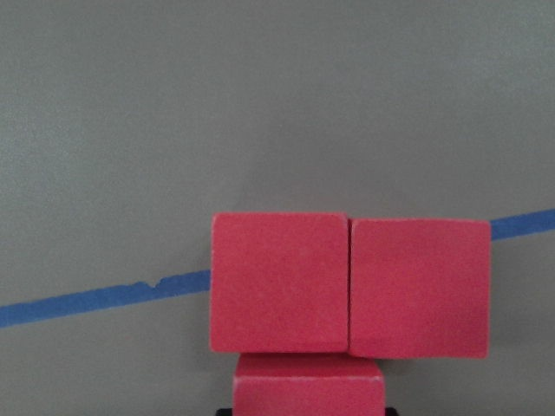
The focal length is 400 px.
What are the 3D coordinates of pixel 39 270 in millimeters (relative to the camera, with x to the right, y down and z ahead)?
(-114, 29, 192)

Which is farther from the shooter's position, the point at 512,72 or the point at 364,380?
the point at 512,72

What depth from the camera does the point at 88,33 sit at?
19.7cm

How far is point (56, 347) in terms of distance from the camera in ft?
0.63

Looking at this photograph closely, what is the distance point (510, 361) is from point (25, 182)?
25.0 cm

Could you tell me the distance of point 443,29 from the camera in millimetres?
200

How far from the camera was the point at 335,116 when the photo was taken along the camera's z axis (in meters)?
0.20

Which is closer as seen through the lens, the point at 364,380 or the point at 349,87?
the point at 364,380

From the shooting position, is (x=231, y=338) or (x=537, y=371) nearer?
(x=231, y=338)

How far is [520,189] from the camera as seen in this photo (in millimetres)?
198

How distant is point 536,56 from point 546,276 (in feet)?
0.36

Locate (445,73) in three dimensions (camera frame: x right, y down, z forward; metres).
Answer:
(0.083, -0.068, 0.199)

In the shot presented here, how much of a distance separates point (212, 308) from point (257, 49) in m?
0.13

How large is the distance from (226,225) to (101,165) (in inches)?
3.47

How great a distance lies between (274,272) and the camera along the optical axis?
0.14 metres

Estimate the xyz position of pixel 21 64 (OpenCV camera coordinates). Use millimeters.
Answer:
(-125, -71, 196)

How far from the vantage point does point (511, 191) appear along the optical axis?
0.649 ft

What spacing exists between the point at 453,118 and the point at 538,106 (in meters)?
0.04

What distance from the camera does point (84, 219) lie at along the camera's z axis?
0.19 meters

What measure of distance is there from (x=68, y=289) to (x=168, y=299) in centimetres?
4.8

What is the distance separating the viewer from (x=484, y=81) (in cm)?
20.0
